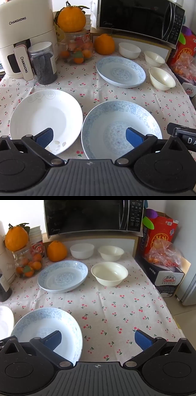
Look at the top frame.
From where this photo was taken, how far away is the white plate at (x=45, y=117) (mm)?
247
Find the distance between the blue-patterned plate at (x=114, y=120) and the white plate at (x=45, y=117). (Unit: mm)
167
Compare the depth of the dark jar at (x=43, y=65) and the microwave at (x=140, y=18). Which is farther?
microwave
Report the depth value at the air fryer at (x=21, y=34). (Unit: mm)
232
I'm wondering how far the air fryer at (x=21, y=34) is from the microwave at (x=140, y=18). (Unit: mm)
491
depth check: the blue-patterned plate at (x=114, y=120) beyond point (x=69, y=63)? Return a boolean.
false
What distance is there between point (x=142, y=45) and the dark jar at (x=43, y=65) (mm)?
521
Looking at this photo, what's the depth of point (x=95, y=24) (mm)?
442
